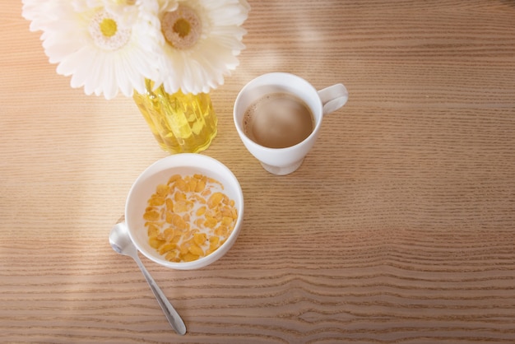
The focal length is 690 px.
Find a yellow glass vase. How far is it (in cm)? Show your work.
Location: (178, 118)
Edge pixels: (134, 93), (212, 138)
Size in the image = √((212 - 134)² + (138 - 93)²) = 90 px
True size ≈ 10.3 cm
Distance = focal length × true size / size in the image = 690 × 10.3 / 90 = 79.0 cm
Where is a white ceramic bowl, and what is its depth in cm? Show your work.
Location: (163, 177)
Edge pixels: (129, 233), (229, 170)
Size in the image = √((229 - 129)² + (233 - 170)²) = 118 px
True size ≈ 13.2 cm
Distance = focal length × true size / size in the image = 690 × 13.2 / 118 = 77.2 cm
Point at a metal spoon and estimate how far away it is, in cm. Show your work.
Location: (131, 251)
Edge pixels: (113, 226), (183, 333)
Size in the image = √((183 - 113)² + (333 - 226)²) = 128 px
True size ≈ 14.1 cm
Distance = focal length × true size / size in the image = 690 × 14.1 / 128 = 76.0 cm
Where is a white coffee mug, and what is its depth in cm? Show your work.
Location: (302, 92)
Edge pixels: (252, 154), (336, 84)
Size in the image = √((336 - 252)² + (154 - 84)²) = 109 px
True size ≈ 12.1 cm
Distance = focal length × true size / size in the image = 690 × 12.1 / 109 = 76.6 cm
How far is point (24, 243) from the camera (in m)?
0.801
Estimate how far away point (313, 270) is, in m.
0.758
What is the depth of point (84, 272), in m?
0.776
